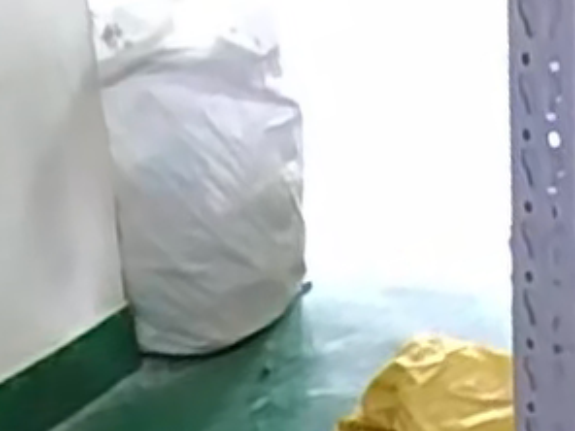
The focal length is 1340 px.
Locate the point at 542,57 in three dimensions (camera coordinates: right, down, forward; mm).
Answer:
(244, -151, 1270)

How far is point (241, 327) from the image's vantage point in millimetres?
2580

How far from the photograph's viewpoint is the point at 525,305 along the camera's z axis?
140.2 centimetres

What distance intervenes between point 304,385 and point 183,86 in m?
0.600

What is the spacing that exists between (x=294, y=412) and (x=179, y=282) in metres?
0.322

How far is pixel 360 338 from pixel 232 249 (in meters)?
0.382

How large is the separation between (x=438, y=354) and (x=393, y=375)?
0.239 feet

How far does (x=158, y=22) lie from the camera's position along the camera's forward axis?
225.9 centimetres

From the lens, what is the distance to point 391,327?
2.724m

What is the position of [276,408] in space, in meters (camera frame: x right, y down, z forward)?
(-0.018, 0.344, 2.385)

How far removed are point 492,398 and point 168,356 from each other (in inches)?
33.18

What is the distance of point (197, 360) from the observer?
256.9cm

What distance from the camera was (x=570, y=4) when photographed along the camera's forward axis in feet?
4.053

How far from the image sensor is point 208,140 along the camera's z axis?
2.337m

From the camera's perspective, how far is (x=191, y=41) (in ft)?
7.312

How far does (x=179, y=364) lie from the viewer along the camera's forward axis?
2.543 m

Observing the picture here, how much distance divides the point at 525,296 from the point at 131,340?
121.4 centimetres

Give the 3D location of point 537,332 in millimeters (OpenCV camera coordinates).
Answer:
(263, 124, 1403)
